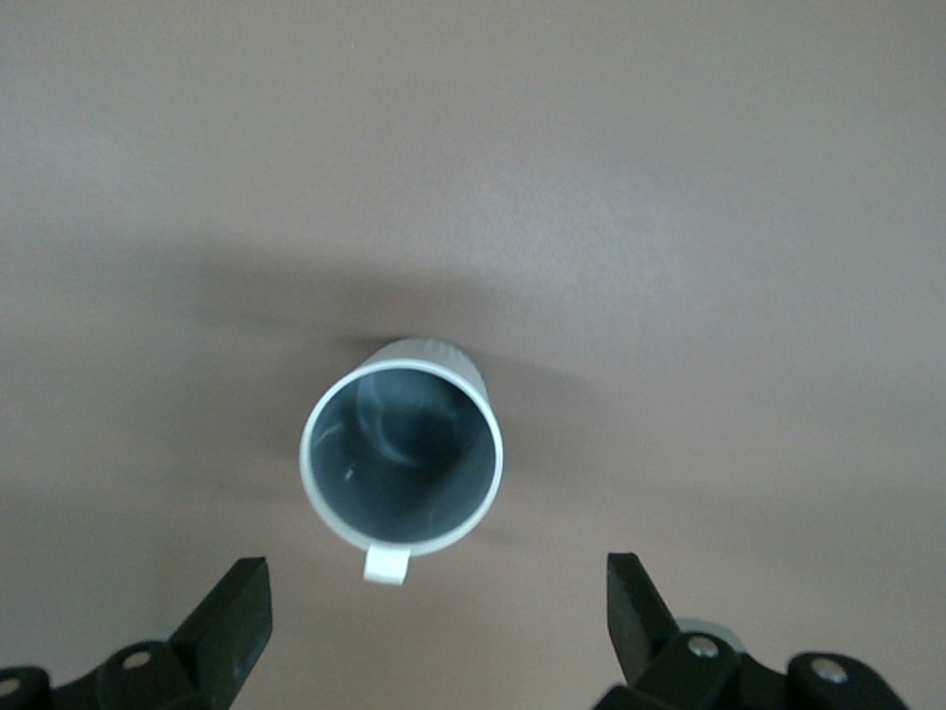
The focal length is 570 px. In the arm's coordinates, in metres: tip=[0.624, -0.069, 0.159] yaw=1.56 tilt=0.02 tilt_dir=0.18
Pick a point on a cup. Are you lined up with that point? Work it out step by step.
Cup: pixel (402, 448)
Going straight down, the gripper lands at: (453, 425)
Offset right in the image ≈ -0.030 m
Offset up in the image ≈ -0.013 m
Image right, in the arm's axes = (cos(yaw), sin(yaw)) = (cos(1.56), sin(1.56)) = (0.011, 1.000)
Image up, in the arm's axes = (-sin(yaw), cos(yaw)) = (-1.000, 0.011)
Move = offset right · image right + offset up · image up = -0.030 · (0.011, 1.000) + (-0.013) · (-1.000, 0.011) = (0.013, -0.030) m
New position = tip + move = (0.624, -0.069) + (0.013, -0.030) = (0.637, -0.099) m
Length of the move = √(0.013² + (-0.030)²) = 0.033 m
Lined up (within 0.02 m)? 0.033 ≥ 0.02, so no
